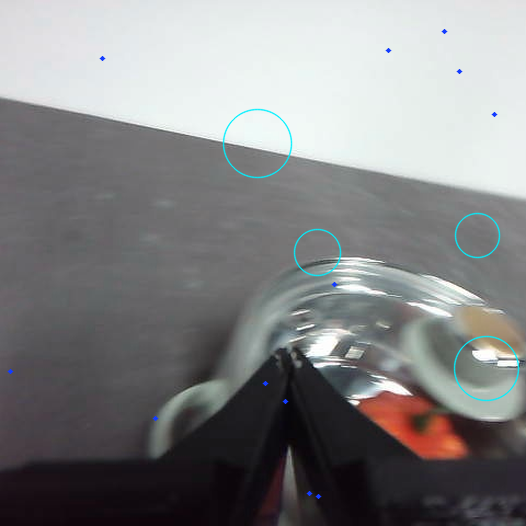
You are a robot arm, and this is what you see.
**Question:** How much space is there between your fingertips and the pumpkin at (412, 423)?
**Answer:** about 20.9cm

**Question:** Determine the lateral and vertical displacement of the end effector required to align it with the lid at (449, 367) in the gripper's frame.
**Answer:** right 8.2cm; down 6.6cm

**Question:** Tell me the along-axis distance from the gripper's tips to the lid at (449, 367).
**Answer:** about 10.4cm

